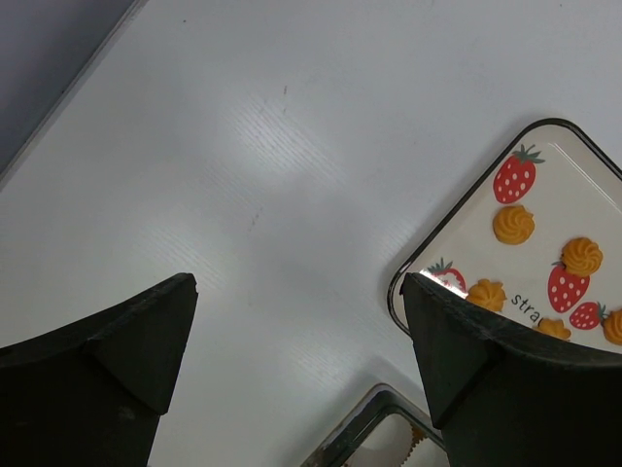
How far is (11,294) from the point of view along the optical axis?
15.17 inches

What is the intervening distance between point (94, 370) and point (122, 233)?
33.4cm

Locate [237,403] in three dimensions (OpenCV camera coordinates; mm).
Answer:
(-83, 179, 414)

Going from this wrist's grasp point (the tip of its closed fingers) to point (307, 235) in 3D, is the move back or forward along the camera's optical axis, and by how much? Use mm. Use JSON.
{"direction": "forward", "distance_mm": 241}

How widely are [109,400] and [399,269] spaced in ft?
1.073

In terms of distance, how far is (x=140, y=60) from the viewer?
36.0 cm

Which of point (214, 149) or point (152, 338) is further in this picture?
point (214, 149)

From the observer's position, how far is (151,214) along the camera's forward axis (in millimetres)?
380

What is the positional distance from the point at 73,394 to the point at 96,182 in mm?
353

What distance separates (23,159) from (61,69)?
0.094 m

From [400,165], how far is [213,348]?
27.3cm

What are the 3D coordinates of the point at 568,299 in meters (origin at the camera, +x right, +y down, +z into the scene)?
(0.277, 0.065, 0.410)

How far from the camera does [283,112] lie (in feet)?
1.221

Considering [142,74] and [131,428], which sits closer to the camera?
[131,428]

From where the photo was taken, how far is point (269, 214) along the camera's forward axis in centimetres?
38.6

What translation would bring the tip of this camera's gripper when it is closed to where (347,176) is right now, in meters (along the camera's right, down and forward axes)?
(0.040, -0.079, 0.234)

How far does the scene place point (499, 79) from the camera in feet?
1.235

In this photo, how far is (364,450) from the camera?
1.331ft

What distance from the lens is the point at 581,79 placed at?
38.0 cm

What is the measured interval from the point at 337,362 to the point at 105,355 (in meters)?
0.350

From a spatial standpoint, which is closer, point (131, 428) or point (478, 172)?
point (131, 428)

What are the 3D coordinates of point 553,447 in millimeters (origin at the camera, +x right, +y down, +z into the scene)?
(40, 35, 63)

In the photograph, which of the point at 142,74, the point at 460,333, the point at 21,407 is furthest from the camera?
the point at 142,74

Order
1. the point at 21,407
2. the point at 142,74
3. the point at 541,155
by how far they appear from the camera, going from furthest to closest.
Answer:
the point at 541,155
the point at 142,74
the point at 21,407

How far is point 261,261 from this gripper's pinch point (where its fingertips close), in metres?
0.247

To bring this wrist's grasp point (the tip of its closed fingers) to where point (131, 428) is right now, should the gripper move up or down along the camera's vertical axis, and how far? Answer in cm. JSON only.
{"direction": "down", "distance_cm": 3.3}

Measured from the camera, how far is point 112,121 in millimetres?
366
